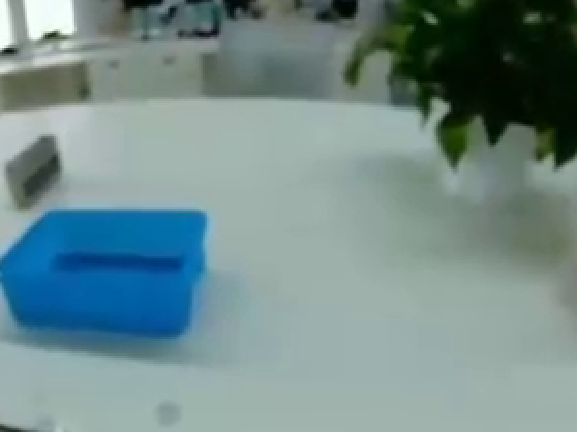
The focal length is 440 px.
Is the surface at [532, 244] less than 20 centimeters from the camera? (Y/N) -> N
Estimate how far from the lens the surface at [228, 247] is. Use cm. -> ~45.0 centimeters
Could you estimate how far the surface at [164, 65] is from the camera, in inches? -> ~100.4 inches
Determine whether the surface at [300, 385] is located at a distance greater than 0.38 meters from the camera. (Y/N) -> N
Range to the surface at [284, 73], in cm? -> ~164.5 centimeters
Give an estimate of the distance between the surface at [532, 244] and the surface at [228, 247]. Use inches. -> ~14.9 inches
